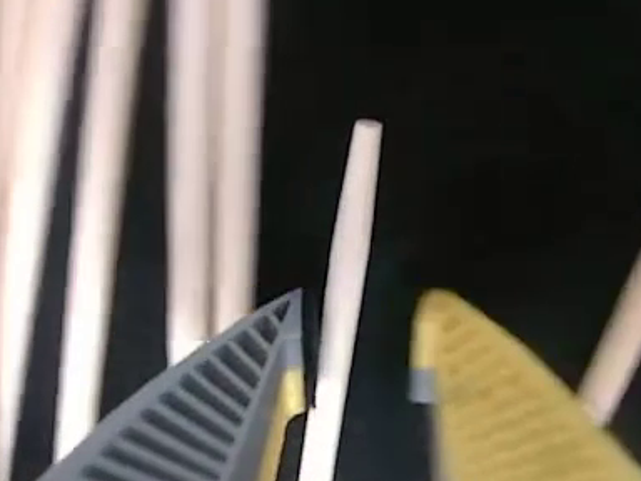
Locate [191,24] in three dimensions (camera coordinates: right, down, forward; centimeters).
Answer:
(-2.0, -3.3, 11.6)

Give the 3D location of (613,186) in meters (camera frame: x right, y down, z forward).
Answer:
(0.046, -0.009, 0.118)

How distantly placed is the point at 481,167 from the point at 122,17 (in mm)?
61

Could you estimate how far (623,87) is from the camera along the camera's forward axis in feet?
0.367

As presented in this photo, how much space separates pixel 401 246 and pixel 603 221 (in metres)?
0.033

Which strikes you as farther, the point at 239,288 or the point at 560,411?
the point at 239,288

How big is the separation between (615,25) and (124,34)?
0.074 metres

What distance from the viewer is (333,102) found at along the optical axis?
0.388 feet

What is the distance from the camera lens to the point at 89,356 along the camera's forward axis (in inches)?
5.54

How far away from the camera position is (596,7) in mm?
108

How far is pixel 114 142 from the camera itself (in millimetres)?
125

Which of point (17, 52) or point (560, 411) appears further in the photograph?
point (17, 52)

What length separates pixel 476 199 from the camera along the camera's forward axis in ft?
0.398

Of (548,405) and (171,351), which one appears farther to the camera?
(171,351)

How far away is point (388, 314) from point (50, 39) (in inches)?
2.78

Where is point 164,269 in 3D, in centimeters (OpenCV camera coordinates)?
(-2.7, 0.5, 13.3)

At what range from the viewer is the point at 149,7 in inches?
4.57

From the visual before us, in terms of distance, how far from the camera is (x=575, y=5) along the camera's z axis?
10.8 cm

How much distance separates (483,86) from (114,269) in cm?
7.0

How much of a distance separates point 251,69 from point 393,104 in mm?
23

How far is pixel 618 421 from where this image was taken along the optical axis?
0.436ft
